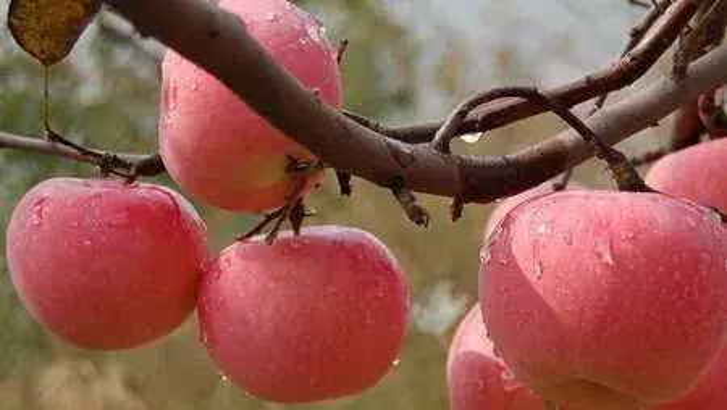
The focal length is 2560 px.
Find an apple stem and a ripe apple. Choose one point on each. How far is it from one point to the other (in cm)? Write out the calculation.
Apple stem: pixel (291, 202), depth ≈ 96.0 cm
Ripe apple: pixel (304, 313), depth ≈ 101.0 cm
Gap across the image ≈ 4.4 cm
Depth gap = 101.0 − 96.0 = 5.0 cm
Distance = √(gap across the image² + depth gap²) = √(4.4² + 5.0²) = 6.7 cm
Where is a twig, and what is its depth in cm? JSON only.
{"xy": [409, 202], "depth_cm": 89.0}
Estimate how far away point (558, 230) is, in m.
0.94
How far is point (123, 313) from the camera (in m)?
1.03
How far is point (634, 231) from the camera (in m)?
0.93
